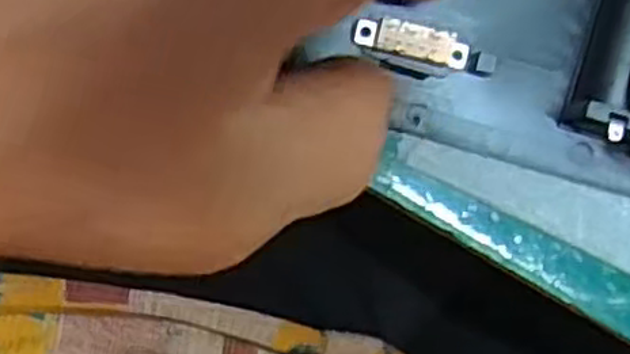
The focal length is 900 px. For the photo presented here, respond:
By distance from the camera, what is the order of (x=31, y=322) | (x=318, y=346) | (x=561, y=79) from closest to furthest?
(x=561, y=79), (x=31, y=322), (x=318, y=346)

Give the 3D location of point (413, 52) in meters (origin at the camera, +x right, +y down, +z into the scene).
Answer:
(0.020, -0.025, 0.186)

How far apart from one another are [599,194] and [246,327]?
144 millimetres

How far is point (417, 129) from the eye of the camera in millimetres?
193

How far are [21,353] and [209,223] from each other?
6.98 inches

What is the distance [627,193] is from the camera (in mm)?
199

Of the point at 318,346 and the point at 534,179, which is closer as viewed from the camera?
the point at 534,179

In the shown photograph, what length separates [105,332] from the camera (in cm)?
27.9

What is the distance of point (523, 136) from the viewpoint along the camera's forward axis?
19.6cm

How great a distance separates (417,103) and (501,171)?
2.4 centimetres

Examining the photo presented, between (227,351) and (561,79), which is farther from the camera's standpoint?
(227,351)

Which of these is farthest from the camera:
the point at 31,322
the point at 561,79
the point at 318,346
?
the point at 318,346

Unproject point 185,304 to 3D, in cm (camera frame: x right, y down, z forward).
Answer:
(-4.5, 4.4, 30.4)

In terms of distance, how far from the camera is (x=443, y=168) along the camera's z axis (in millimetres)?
196

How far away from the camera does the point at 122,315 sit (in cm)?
29.0

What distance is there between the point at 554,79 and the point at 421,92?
0.096 ft

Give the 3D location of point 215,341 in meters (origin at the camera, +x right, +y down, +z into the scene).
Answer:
(-0.033, 0.054, 0.290)

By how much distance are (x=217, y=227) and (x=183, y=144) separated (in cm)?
1.7

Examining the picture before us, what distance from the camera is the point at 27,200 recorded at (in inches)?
3.79

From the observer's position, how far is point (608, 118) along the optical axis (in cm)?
18.3

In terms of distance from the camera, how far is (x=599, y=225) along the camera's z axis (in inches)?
7.87
